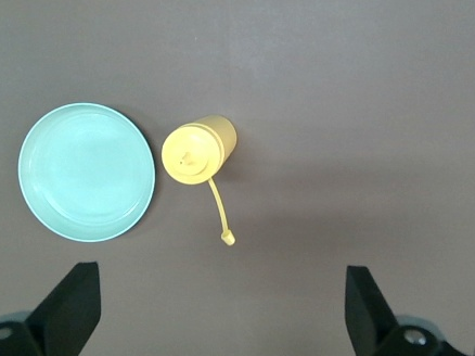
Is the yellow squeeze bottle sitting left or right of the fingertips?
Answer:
To bring the tool in line with the yellow squeeze bottle, nudge it left.
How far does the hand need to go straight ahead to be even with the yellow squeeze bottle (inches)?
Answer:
Counting only the direction the gripper points, the yellow squeeze bottle is ahead of the jaw tips by 10.6 in.
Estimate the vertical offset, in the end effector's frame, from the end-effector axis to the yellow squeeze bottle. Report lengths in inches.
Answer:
From the hand camera's perspective, the yellow squeeze bottle is offset from the gripper centerline by 0.1 in up.
